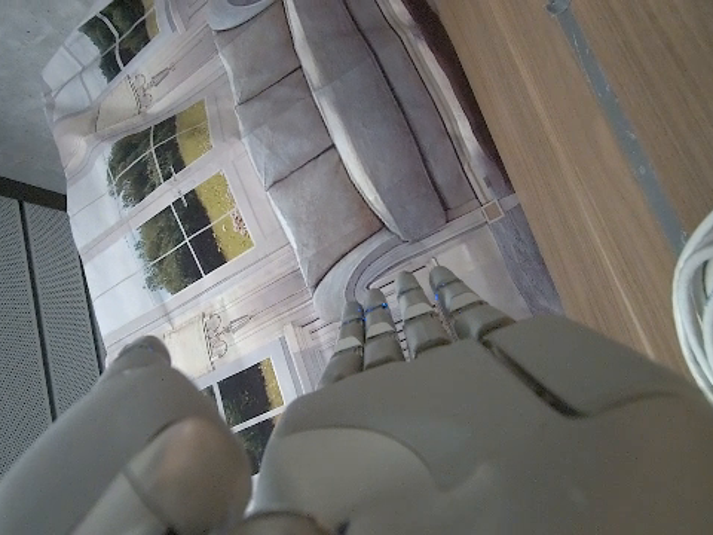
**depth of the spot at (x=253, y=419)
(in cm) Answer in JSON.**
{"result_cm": 57.7}

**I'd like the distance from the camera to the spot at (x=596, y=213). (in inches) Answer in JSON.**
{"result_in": 12.9}

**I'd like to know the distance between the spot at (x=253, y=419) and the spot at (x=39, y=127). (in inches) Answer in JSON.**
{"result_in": 49.3}

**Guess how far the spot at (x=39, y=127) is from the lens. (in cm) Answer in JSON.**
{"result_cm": 106.5}

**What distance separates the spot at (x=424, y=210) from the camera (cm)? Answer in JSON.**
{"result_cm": 56.1}

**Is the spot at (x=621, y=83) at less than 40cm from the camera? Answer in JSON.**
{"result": true}

